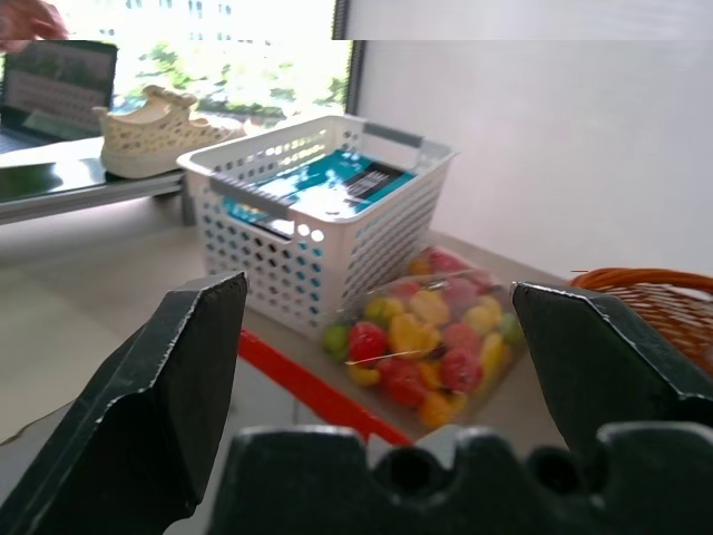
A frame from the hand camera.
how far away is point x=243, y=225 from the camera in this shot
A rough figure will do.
About 39 centimetres from the camera.

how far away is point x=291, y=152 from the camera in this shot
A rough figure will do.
About 54 centimetres from the camera.

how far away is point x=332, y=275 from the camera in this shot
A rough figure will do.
About 36 centimetres from the camera.

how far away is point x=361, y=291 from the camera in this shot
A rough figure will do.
About 42 centimetres from the camera.

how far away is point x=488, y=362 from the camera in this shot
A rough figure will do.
About 37 centimetres from the camera.

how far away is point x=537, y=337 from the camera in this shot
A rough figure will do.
About 9 centimetres from the camera.

